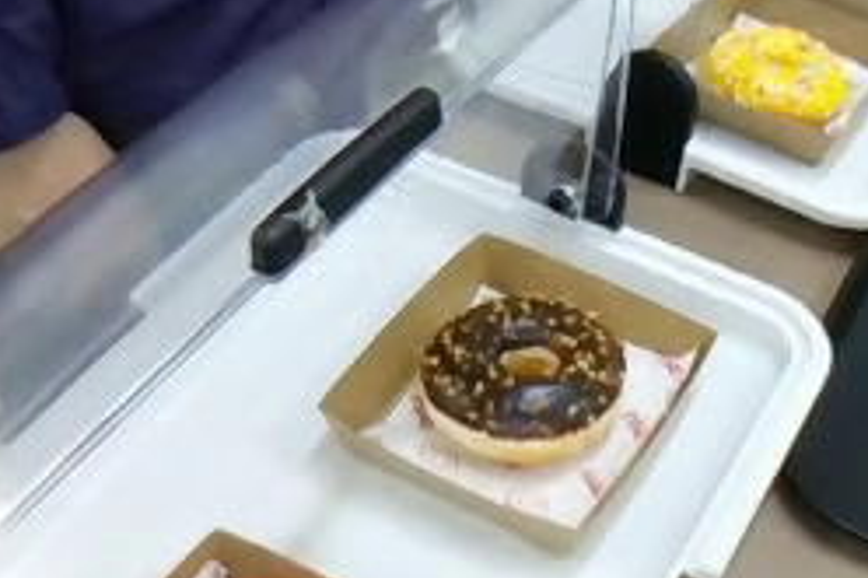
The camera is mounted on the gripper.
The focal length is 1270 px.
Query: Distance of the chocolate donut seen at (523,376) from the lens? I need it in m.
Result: Approximately 0.569m
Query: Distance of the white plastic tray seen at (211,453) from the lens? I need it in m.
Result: Approximately 0.546m
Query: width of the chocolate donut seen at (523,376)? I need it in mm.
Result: Approximately 89mm
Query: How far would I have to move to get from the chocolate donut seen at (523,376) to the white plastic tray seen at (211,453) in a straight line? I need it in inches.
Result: Approximately 5.6in
